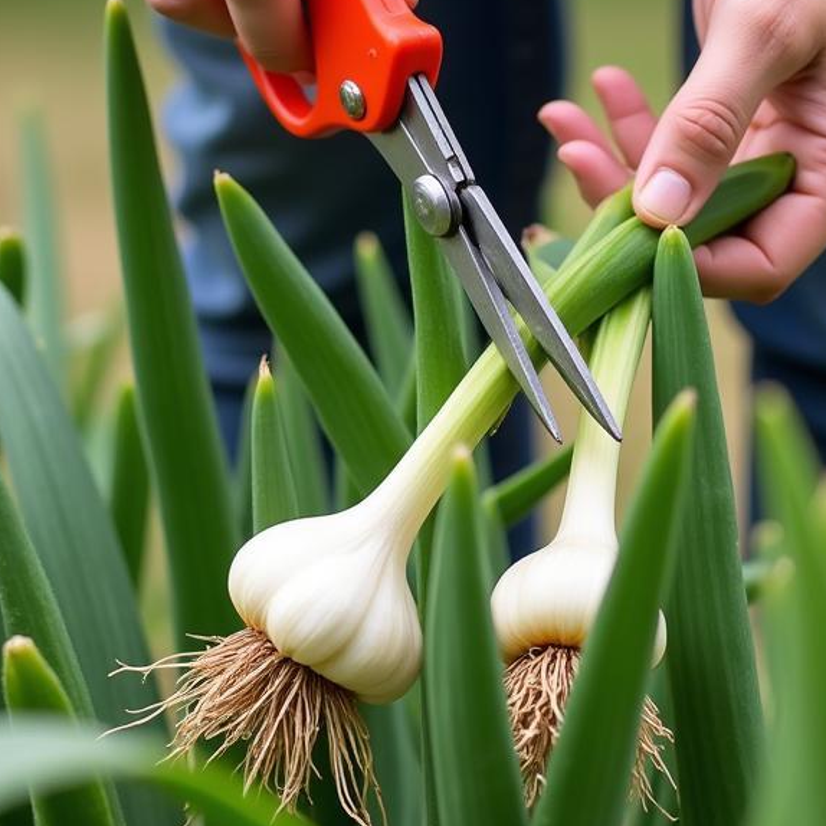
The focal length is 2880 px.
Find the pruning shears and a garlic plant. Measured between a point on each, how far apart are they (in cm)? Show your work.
Pruning shears: pixel (410, 131), depth ~ 86.4 cm
Garlic plant: pixel (318, 633), depth ~ 73.5 cm
Offset across the image ~ 13.8 cm
Depth offset = 86.4 - 73.5 = 12.9 cm
Distance = sqrt(offset across the image**2 + depth offset**2) = sqrt(13.8**2 + 12.9**2) = 18.9 cm
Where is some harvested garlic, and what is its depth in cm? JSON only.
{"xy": [576, 577], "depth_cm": 74.2}
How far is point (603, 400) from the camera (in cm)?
79.2
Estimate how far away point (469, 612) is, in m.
0.673
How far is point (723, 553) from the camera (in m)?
0.738
